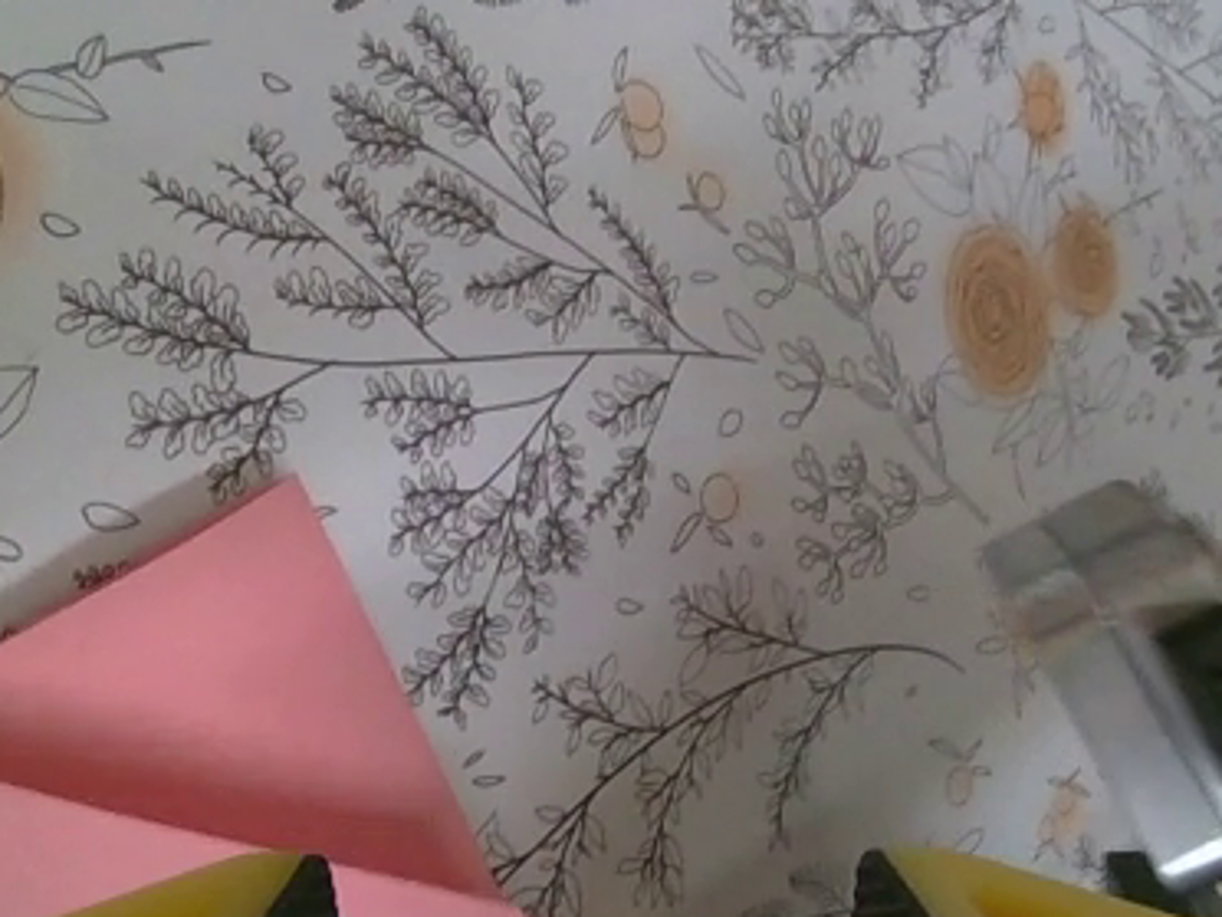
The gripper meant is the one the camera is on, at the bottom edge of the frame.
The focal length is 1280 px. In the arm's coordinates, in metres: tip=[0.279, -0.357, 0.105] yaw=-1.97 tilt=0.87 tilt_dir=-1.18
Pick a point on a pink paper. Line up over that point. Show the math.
Pink paper: at (136, 747)
Going straight down, the gripper lands at: (158, 781)
Gap right in the picture ≈ -0.003 m
Gap up in the picture ≈ 0.004 m
Picture right, in the arm's axes = (cos(yaw), sin(yaw)) = (cos(-1.97), sin(-1.97)) = (-0.389, -0.921)
Picture up, in the arm's axes = (-sin(yaw), cos(yaw)) = (0.921, -0.389)
Move = gap right * picture right + gap up * picture up = -0.003 * (-0.389, -0.921) + 0.004 * (0.921, -0.389) = (0.005, 0.001) m
Goal = tip + move = (0.279, -0.357) + (0.005, 0.001) = (0.284, -0.356) m
Distance to move = sqrt(0.005^2 + 0.001^2) = 0.005 m
Lined up before moving (within 0.02 m)? 0.005 < 0.02, so yes
